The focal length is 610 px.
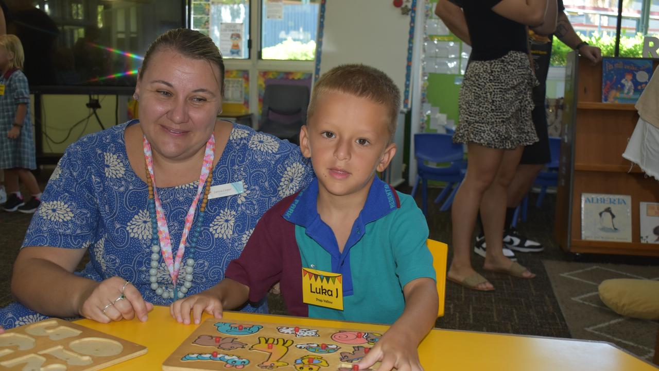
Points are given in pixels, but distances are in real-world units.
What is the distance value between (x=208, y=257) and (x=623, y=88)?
3191 millimetres

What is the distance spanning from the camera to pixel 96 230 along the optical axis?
4.77 feet

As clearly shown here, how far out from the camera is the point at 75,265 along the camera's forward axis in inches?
55.0

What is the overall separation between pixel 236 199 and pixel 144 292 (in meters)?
0.31

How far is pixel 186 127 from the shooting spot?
1.41 meters

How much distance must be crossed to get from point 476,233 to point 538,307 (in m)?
1.70

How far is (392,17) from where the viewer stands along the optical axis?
6156 millimetres

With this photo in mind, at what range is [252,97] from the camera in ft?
24.4

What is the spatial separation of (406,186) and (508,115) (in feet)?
12.0

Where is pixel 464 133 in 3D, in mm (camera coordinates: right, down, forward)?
(668, -258, 3027)

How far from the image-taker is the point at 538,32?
301 centimetres

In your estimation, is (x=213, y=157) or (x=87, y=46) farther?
(x=87, y=46)

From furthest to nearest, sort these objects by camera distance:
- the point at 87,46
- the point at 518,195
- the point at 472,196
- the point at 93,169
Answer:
the point at 87,46, the point at 518,195, the point at 472,196, the point at 93,169

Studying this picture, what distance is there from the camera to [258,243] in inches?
51.7

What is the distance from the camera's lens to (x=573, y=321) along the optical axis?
2.78 metres

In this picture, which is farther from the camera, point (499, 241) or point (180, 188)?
point (499, 241)

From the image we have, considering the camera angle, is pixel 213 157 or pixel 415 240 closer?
pixel 415 240

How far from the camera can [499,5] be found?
2773mm

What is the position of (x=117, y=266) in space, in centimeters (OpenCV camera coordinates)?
(-50, 19, 144)

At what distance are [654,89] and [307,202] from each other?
5.51ft

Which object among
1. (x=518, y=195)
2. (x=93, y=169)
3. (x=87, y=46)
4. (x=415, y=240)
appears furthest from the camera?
(x=87, y=46)

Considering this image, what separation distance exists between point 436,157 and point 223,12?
3730mm

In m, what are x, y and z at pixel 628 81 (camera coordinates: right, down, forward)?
(1.82, -0.64, 3.74)
